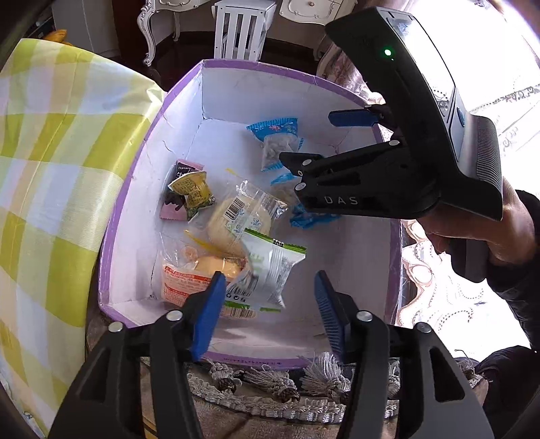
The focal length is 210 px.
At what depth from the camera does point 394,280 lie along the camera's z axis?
0.162 meters

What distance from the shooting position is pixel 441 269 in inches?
22.51

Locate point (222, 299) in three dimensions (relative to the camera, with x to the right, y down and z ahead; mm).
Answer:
(-26, 40, 104)

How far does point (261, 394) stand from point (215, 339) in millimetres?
78

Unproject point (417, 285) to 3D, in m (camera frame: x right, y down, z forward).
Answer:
(0.552, 0.229, 0.618)

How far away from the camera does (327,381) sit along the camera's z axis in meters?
0.103

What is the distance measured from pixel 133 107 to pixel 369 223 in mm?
272

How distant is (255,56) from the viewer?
0.796m

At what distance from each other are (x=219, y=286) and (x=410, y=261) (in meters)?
0.736

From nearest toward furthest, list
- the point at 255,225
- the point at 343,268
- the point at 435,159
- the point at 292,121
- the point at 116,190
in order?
the point at 435,159 < the point at 116,190 < the point at 255,225 < the point at 343,268 < the point at 292,121

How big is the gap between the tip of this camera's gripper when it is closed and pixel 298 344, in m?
0.092

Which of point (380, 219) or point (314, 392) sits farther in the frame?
point (380, 219)

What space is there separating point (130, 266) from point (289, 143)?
0.240 metres

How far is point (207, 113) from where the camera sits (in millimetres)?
285

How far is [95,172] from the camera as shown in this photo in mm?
107

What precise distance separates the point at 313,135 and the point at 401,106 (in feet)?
0.892

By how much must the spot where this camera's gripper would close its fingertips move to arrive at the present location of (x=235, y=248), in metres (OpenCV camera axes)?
(-0.038, -0.010, 0.087)

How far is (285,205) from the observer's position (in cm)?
24.8

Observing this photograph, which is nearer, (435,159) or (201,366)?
(435,159)

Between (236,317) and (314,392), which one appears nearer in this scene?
(314,392)

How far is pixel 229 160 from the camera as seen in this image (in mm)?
282

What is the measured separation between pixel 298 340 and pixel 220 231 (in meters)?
0.139

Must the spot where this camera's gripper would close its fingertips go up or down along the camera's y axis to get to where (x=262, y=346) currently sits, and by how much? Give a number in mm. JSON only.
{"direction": "down", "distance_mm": 69}

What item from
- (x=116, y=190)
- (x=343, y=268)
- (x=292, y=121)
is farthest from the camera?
(x=292, y=121)

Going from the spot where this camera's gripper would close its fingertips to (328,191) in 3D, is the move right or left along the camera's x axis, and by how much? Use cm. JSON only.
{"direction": "right", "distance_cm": 3.3}

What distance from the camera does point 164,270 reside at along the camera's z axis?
0.559 ft

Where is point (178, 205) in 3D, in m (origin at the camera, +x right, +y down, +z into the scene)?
(-0.110, -0.023, 0.230)
